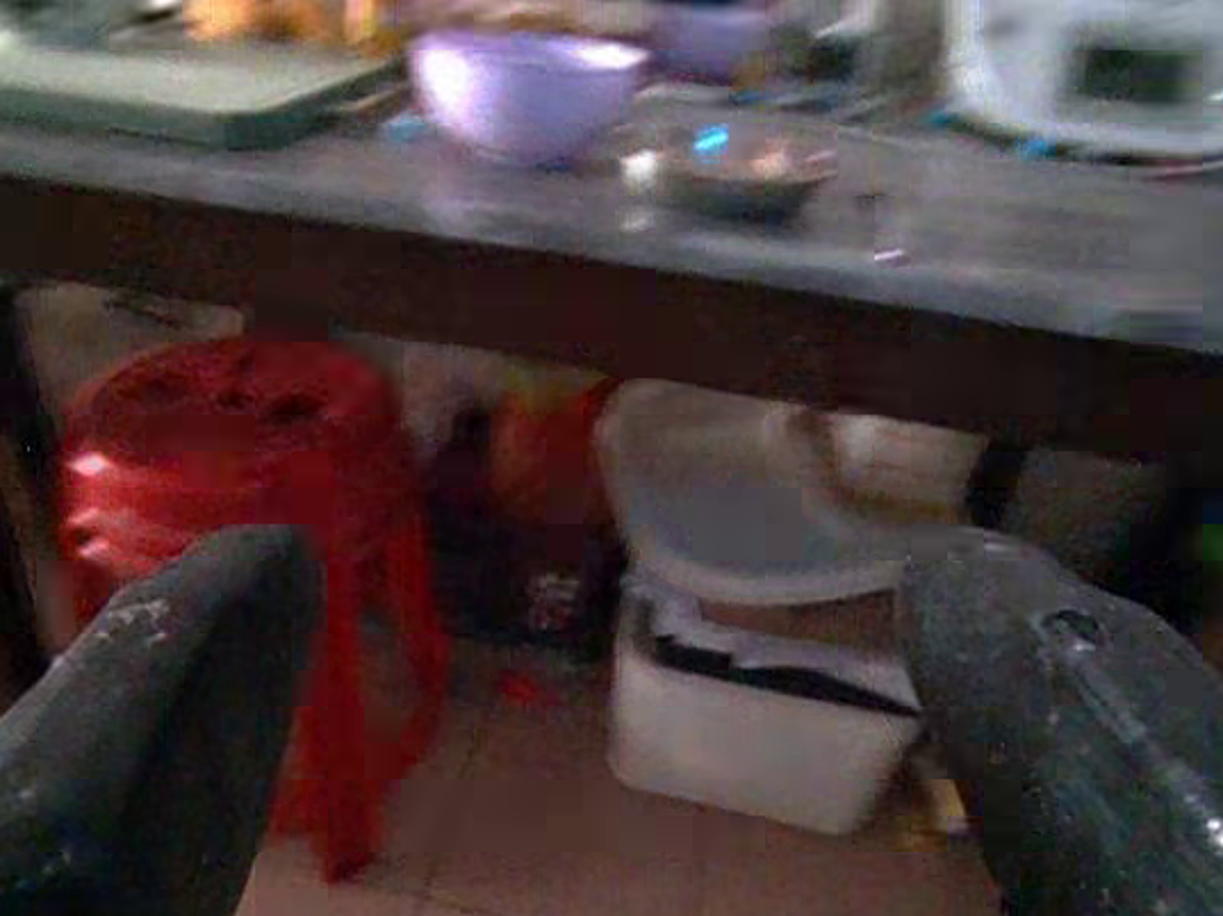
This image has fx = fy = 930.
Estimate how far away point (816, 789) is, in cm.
100.9
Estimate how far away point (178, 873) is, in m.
0.067
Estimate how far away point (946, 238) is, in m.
0.529
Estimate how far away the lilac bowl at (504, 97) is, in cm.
56.1
